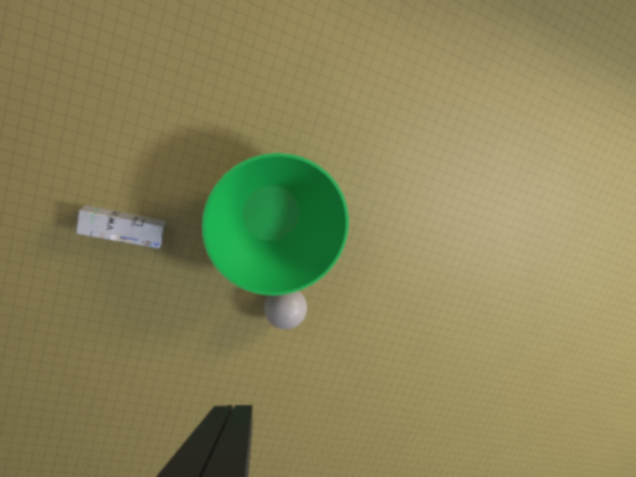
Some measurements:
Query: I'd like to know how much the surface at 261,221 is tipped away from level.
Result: 0°
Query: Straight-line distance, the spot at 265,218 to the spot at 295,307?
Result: 120 millimetres
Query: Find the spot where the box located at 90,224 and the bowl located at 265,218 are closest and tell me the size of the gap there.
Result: 63 millimetres
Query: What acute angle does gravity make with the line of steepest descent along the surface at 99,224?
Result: 90°
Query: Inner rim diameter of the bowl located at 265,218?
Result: 158 millimetres
